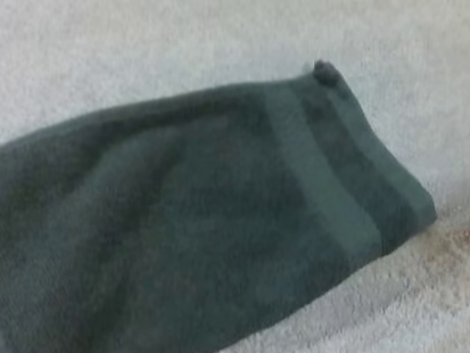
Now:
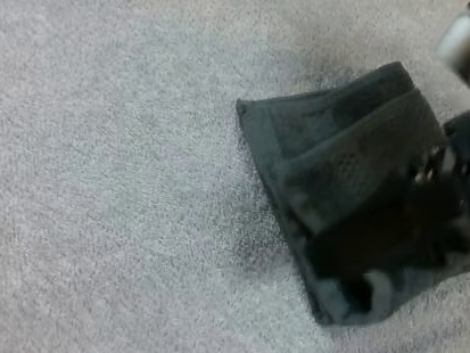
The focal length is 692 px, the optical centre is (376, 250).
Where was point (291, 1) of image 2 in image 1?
[235, 14]
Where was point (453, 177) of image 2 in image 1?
moved
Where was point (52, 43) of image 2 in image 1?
out of view
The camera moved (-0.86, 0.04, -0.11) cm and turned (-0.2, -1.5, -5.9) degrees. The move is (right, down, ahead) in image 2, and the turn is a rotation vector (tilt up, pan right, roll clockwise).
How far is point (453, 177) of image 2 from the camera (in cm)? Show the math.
In image 1: it moved, so can't triangulate
Depth by eye ≈ 31.6 cm
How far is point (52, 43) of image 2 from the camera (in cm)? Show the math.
In image 1: out of view, so can't triangulate
Depth by eye ≈ 39.3 cm
